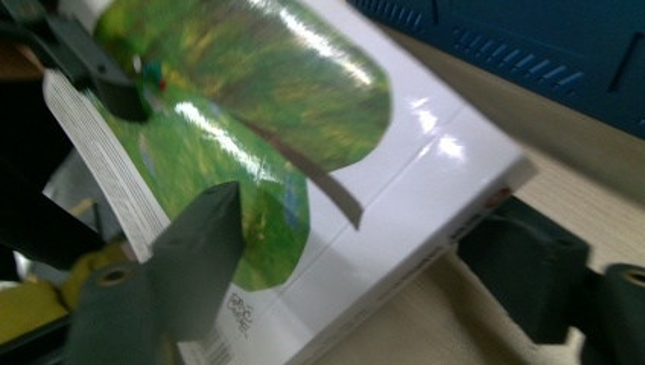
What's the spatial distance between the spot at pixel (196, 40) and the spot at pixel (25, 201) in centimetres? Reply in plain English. It comes to 37.7 cm.
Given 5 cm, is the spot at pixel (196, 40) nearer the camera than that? No.
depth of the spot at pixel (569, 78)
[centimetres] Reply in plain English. About 12.6 cm.
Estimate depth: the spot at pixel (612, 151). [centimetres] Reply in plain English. Looks like 12.3 cm.
